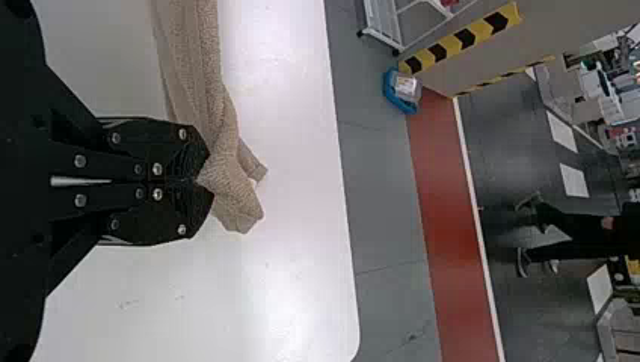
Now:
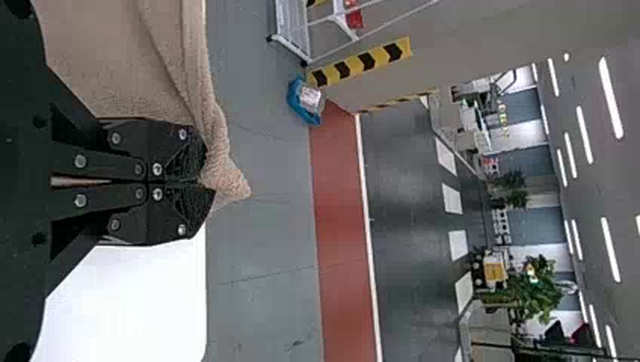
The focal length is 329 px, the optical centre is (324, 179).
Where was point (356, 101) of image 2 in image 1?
[455, 83]
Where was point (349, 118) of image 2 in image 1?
[447, 102]
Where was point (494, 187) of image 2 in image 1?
[630, 163]
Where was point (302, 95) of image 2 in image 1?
[397, 85]
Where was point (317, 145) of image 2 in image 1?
[416, 134]
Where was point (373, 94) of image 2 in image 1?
[475, 72]
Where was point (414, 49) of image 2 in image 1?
[523, 13]
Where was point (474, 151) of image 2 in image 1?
[599, 122]
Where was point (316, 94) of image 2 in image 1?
[411, 82]
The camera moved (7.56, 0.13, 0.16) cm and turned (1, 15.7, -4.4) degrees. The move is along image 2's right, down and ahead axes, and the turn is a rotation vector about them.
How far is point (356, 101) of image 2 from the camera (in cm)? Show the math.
Same point in image 1: (455, 83)
Lens distortion: small
Without the rotation = (455, 83) rotated by (-1, -15.7, 4.4) degrees = (364, 102)
Parallax in x = 364 - 356 = 8 px, too small to triangulate
Depth ~ 286.4 cm
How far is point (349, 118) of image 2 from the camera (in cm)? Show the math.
Same point in image 1: (447, 102)
Lens distortion: small
Without the rotation = (447, 102) rotated by (-1, -15.7, 4.4) degrees = (356, 118)
Parallax in x = 356 - 349 = 7 px, too small to triangulate
Depth ~ 308.3 cm
